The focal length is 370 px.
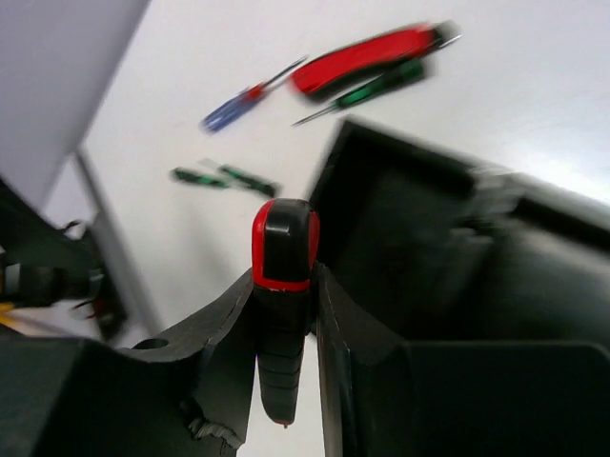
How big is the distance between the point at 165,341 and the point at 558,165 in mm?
282

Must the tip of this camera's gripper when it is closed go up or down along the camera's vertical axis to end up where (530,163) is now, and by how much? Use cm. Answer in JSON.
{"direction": "up", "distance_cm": 6.8}

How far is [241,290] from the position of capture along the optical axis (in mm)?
113

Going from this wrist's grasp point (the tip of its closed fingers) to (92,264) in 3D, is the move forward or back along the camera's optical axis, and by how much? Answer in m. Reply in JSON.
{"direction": "forward", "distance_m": 0.118}

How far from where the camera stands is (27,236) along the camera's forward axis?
25.7 cm

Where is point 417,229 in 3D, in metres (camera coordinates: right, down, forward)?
(0.094, -0.003, 0.311)

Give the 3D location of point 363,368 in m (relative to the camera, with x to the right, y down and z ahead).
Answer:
(0.007, 0.016, 0.043)

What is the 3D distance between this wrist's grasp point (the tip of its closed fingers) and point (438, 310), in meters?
0.11

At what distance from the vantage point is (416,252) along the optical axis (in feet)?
1.02

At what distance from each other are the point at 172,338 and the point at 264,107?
397 millimetres

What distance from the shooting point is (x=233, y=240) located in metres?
0.44

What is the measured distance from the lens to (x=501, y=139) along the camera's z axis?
0.920ft

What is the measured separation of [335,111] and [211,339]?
334 mm

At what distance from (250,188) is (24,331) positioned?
57.4cm

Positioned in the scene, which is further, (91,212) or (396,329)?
(91,212)

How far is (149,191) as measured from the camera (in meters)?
0.57

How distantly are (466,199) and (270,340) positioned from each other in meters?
0.22

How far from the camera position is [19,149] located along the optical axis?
0.71 m

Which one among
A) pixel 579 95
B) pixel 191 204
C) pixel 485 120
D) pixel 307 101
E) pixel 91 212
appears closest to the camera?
pixel 579 95

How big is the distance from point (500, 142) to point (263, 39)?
1.016 ft

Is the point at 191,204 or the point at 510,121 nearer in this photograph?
the point at 510,121

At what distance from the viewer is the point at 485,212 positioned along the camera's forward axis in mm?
209

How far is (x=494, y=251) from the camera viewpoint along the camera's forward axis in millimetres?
269

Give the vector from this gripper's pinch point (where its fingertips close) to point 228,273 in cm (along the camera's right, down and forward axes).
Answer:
(-8.5, 3.0, 29.2)

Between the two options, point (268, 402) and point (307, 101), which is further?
point (307, 101)

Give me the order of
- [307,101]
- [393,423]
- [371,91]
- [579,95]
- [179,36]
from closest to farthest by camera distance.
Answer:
[393,423]
[579,95]
[371,91]
[307,101]
[179,36]

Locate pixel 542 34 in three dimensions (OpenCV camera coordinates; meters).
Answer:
(0.174, -0.146, 0.271)
